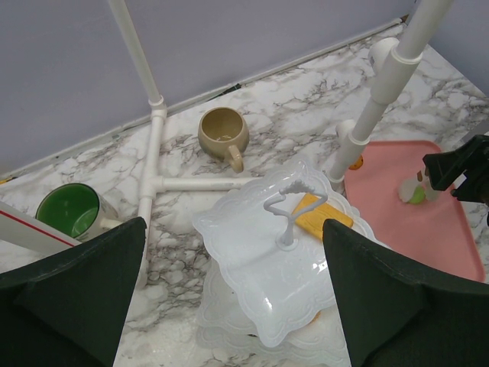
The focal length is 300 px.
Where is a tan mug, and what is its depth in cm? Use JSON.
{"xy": [223, 129], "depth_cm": 62.2}
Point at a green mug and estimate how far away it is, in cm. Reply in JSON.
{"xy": [73, 209], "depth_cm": 52.6}
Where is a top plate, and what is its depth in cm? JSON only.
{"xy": [283, 287], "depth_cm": 28.2}
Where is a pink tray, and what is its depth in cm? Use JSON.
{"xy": [430, 232], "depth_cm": 56.2}
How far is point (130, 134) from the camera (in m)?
0.675
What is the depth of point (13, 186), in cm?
62.4
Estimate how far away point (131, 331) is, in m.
0.500
